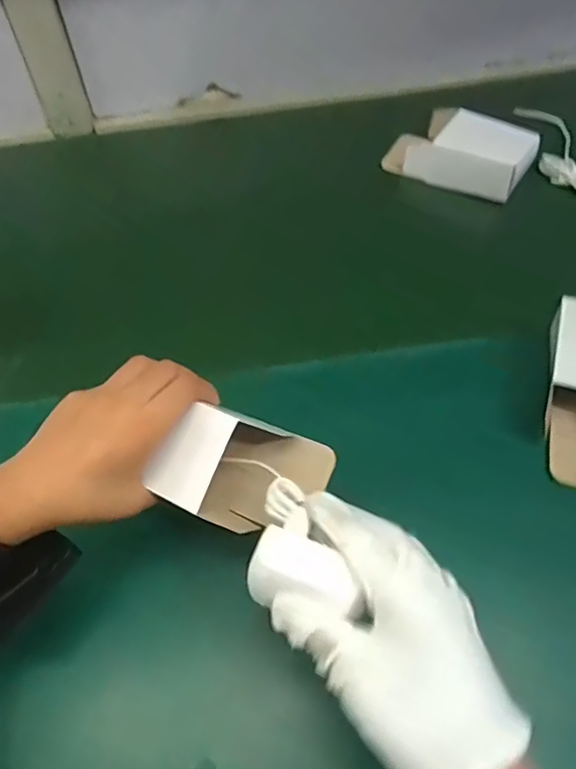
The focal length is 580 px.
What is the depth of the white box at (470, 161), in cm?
61.1
